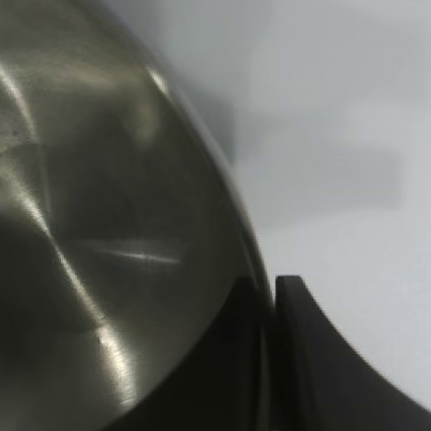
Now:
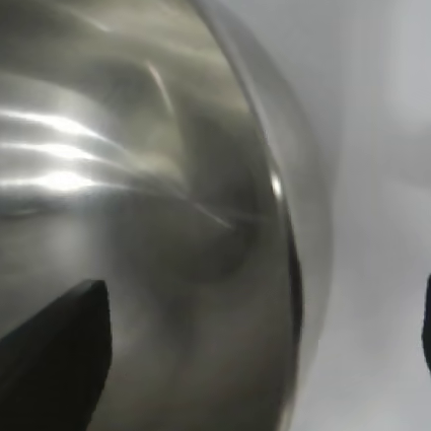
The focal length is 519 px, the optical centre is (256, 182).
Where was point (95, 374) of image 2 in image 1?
on the gripper
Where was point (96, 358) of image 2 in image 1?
on the gripper
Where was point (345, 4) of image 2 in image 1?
out of view
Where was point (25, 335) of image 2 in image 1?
on the gripper
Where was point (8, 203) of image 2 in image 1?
out of view
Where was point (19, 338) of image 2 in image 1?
on the gripper
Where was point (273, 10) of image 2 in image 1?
out of view
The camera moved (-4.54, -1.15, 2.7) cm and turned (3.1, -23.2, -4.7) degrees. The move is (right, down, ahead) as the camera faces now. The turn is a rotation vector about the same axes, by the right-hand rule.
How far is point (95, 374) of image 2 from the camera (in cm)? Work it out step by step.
In image 1: it moves with the camera, so can't triangulate
Depth by eye ≈ 11.3 cm
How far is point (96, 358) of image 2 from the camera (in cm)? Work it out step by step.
In image 1: it moves with the camera, so can't triangulate
Depth by eye ≈ 11.2 cm
